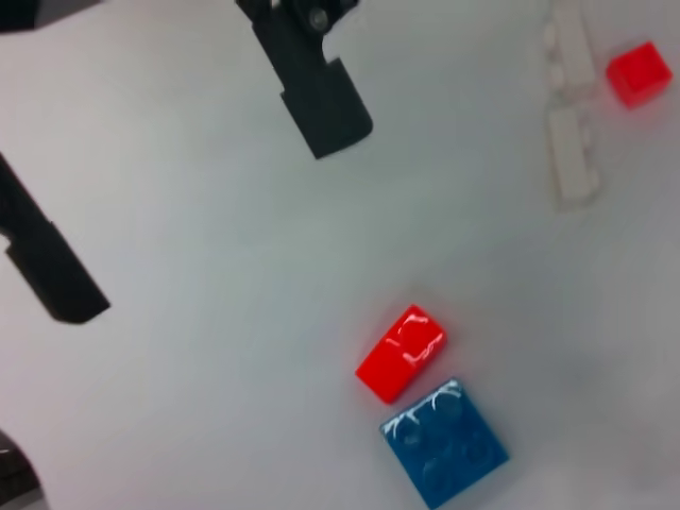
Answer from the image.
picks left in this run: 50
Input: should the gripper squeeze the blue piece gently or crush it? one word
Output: Gently
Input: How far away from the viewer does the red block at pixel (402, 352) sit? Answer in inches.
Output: 8.4 in.
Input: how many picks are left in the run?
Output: There are 50 picks left in this run.
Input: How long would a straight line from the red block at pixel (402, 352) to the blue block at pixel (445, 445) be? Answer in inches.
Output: 1.3 in.
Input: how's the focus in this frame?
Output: Soft, a bit blurry
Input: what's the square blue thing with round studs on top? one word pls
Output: Brick
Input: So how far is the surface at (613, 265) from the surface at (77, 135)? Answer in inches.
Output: 8.3 in.
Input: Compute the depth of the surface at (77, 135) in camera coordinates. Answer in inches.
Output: 10.4 in.
